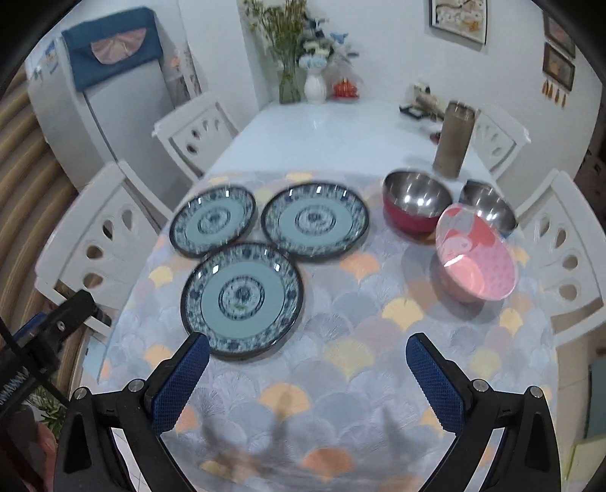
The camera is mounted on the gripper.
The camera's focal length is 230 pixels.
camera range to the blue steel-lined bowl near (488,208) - 31.7 cm
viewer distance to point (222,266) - 34.2 cm
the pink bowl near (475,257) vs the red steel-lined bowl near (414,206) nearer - the pink bowl
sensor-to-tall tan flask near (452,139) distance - 36.1 cm
